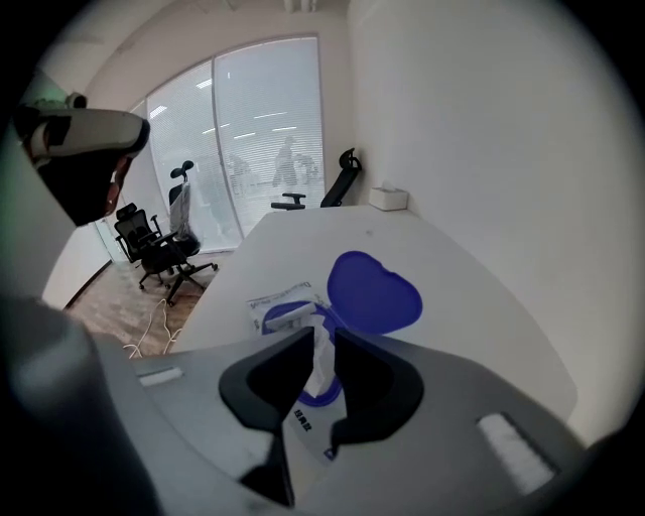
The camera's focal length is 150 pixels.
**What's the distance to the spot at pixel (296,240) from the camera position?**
about 379 millimeters

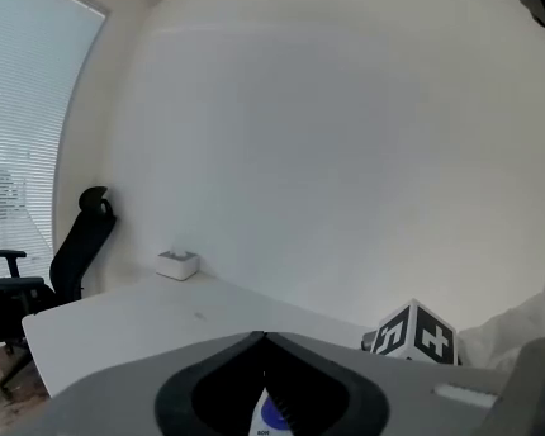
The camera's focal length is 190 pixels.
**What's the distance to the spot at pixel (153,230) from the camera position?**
about 801 millimeters

